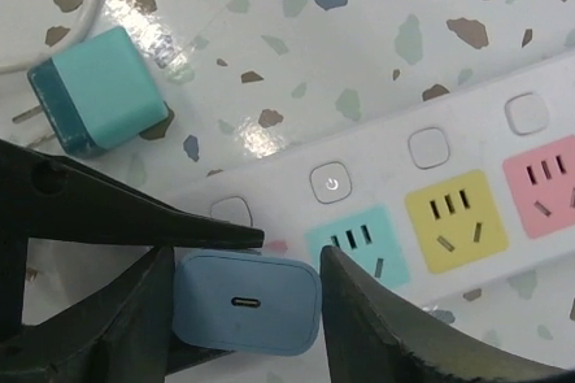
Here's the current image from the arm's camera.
### teleop check: sideways distance from claw to the power strip near (519, 170) (cm)? Use a full sentence.
In the left-right direction, the power strip near (519, 170) is displaced from the claw by 10.8 centimetres right.

### How far is the plug near (99, 95) displaced sideways from the gripper fingers (cm)? Use a full sentence.
To line the gripper up with the plug near (99, 95), it needs to move 6.0 centimetres left.

### Report the distance the power strip near (519, 170) lies ahead of the fingertips along the gripper's heading. Answer in cm. Use a full sentence.
Counting only the direction the gripper points, the power strip near (519, 170) is ahead of the jaw tips by 5.6 centimetres.

### Along the approach axis only, how far from the fingertips to the plug near (99, 95) (cm)? Use a full sentence.
The along-axis distance from the fingertips to the plug near (99, 95) works out to 8.1 centimetres.

